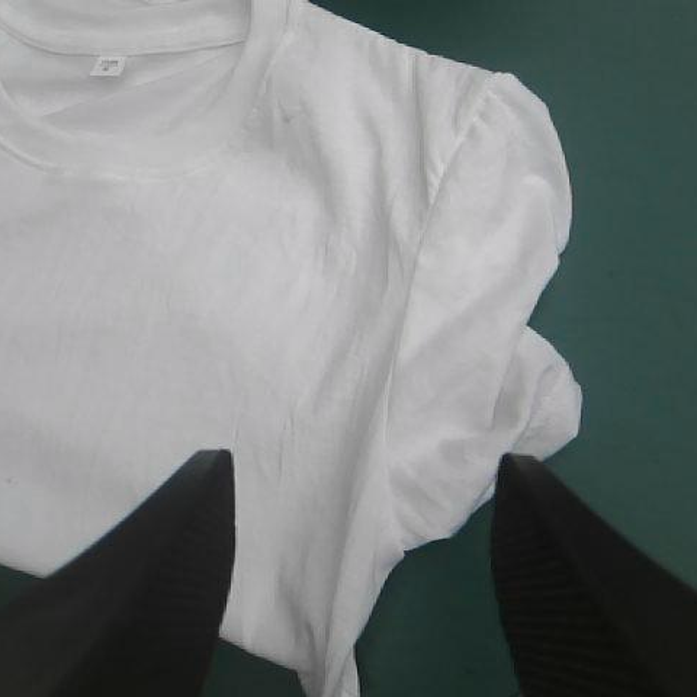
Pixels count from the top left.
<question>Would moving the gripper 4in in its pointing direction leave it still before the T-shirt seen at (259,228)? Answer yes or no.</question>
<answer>yes</answer>
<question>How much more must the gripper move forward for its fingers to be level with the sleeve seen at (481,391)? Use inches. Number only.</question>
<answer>6.7</answer>
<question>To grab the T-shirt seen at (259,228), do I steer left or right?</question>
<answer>left</answer>
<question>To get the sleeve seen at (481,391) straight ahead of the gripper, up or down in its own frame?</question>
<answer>down</answer>
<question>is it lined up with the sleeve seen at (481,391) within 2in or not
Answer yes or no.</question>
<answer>no</answer>
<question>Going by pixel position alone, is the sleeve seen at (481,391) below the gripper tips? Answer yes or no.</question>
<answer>no</answer>
